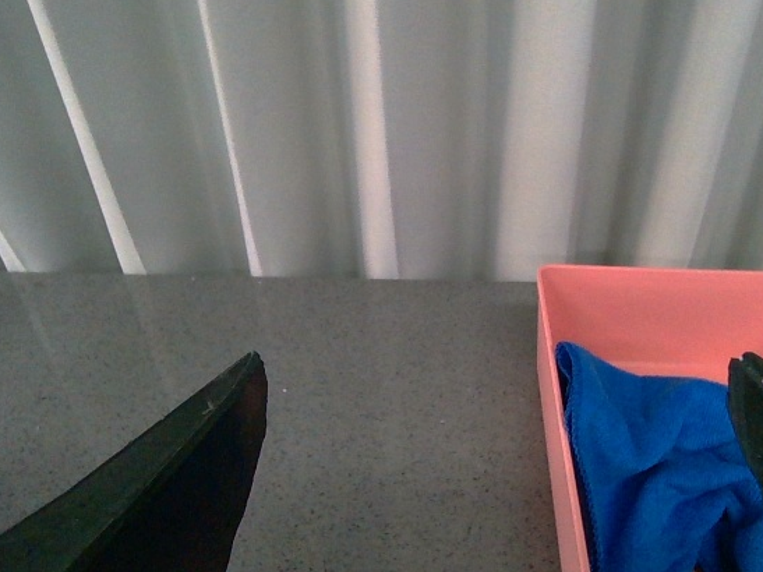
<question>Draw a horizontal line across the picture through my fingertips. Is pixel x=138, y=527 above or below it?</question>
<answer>below</answer>
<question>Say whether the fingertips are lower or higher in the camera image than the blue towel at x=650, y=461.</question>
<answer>higher</answer>
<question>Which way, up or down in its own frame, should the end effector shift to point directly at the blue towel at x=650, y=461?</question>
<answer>down</answer>
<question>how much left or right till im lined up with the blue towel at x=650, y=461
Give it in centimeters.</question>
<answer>right by 12.5 centimeters</answer>
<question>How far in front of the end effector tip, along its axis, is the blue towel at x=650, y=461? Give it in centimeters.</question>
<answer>around 16.1 centimeters</answer>
